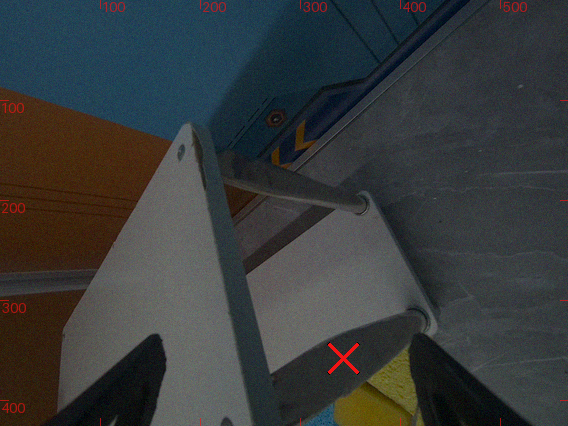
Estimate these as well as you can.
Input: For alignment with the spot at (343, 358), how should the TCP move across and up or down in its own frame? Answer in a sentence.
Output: I'd say 4.2 cm right and 8.6 cm down.
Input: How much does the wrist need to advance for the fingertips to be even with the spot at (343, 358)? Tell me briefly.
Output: About 5.1 cm.
